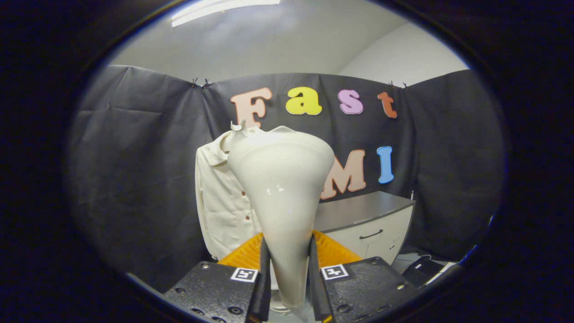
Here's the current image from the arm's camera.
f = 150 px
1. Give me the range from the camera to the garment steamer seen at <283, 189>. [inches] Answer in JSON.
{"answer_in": 4.6}
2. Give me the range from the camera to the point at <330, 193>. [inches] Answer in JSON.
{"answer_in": 36.1}
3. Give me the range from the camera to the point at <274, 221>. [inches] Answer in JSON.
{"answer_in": 4.3}
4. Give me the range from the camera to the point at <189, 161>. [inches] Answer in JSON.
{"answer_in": 27.8}
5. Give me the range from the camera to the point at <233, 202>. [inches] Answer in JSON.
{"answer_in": 20.6}
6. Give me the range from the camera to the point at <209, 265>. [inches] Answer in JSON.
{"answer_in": 2.3}
